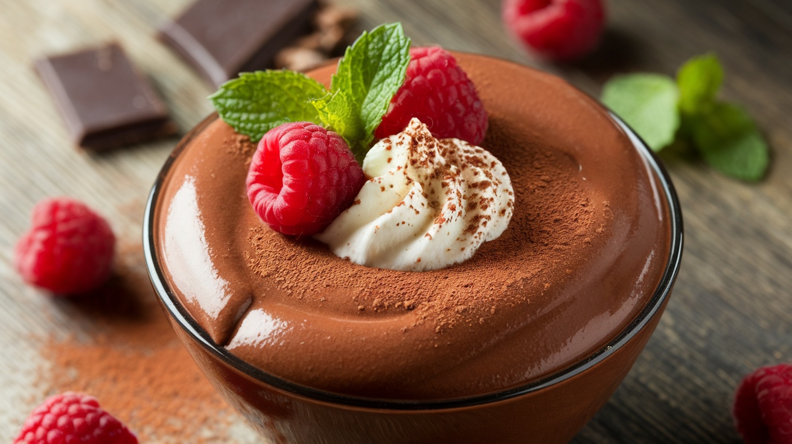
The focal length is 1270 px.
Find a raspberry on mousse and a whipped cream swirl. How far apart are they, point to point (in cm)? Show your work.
Raspberry on mousse: at (302, 178), depth: about 22.6 cm
Whipped cream swirl: at (422, 204), depth: about 23.4 cm
Difference in the image plane: about 2.2 cm
Depth difference = 23.4 - 22.6 = 0.8 cm
Distance = sqrt(difference in the image plane^2 + depth difference^2) = sqrt(2.2^2 + 0.8^2) = 2.3 cm
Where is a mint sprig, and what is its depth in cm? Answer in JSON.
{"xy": [319, 102], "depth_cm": 24.1}
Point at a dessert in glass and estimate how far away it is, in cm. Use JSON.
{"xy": [429, 322], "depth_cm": 21.6}
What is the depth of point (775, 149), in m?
0.346
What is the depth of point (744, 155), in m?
0.341
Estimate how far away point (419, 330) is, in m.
0.215
